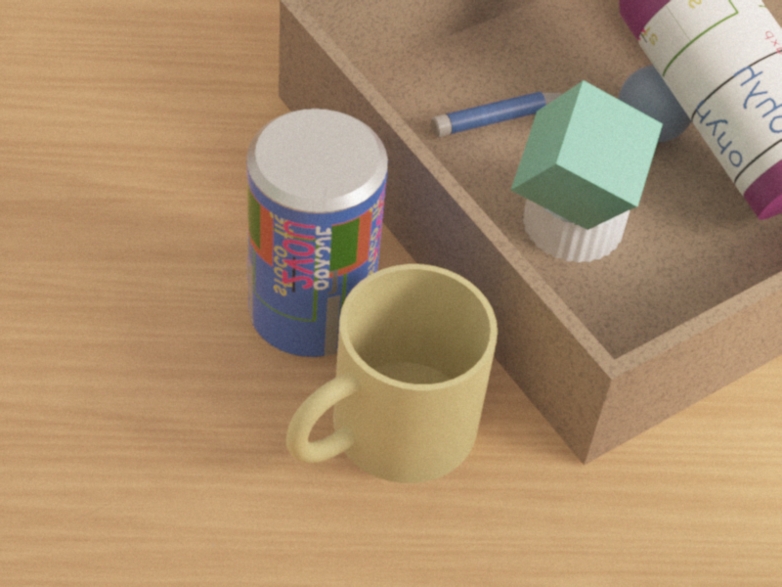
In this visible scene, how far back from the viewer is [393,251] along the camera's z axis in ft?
2.673

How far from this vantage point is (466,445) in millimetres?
723

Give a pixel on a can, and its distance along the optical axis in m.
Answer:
(311, 225), 0.679 m

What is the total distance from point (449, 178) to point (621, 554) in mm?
205

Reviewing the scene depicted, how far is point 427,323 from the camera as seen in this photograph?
735 mm

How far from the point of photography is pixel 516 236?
2.703 ft

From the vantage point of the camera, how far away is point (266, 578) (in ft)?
2.252

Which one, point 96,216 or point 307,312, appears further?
point 96,216

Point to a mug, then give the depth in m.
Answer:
(407,346), 0.753 m

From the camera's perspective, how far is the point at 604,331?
2.581ft

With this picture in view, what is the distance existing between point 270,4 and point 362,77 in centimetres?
17.0

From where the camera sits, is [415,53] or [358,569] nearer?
[358,569]

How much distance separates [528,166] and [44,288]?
0.263 meters

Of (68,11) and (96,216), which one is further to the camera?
(68,11)

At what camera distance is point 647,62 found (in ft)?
3.020

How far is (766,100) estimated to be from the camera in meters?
0.778

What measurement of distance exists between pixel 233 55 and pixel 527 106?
0.601 feet

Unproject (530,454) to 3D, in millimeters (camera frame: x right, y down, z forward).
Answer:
(70, 81, 739)

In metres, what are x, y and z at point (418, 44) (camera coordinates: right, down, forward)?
(0.017, -0.154, 0.912)
